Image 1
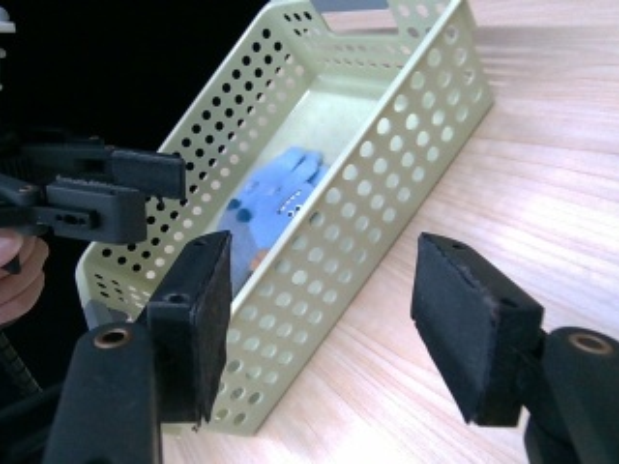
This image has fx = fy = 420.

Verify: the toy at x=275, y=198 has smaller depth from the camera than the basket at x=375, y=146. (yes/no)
No.
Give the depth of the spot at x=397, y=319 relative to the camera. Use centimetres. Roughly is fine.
24
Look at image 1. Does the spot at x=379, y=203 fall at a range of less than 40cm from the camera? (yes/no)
Yes.
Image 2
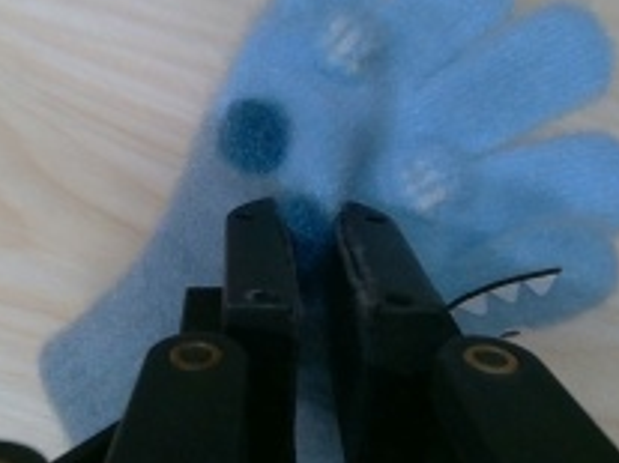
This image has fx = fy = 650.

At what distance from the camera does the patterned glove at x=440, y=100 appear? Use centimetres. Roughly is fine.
10
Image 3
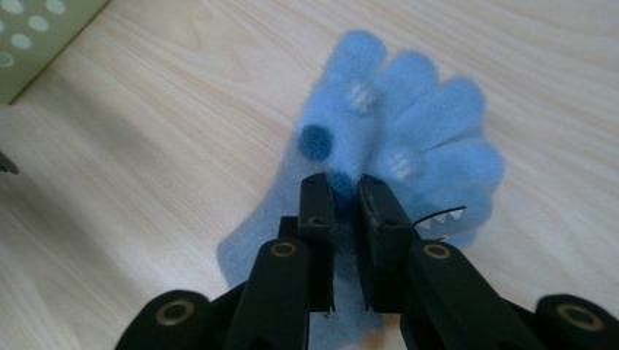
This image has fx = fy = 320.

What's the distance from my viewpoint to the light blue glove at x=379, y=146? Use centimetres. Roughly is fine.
10
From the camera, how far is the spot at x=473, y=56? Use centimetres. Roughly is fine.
17
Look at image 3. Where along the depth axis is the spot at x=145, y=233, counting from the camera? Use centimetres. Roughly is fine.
18
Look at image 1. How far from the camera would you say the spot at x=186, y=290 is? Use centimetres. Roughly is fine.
7
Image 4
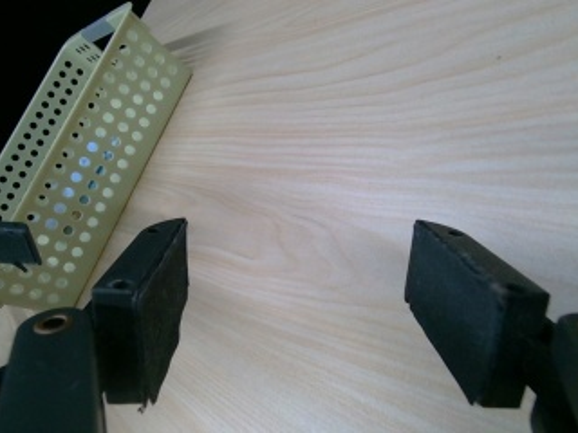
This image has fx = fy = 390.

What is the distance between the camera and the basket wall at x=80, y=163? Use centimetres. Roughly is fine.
33
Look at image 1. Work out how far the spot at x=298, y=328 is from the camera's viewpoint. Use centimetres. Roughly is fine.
24
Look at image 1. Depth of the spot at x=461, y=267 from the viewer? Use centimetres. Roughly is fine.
9
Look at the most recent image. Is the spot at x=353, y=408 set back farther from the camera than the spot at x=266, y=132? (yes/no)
No.
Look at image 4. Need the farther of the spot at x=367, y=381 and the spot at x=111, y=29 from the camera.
spot at x=111, y=29
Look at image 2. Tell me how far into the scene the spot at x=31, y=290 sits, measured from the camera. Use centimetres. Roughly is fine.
15
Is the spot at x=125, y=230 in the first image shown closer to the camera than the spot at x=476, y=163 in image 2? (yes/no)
No.
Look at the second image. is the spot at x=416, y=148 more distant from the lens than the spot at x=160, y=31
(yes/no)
No.
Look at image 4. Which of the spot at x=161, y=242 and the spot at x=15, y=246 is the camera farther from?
spot at x=15, y=246
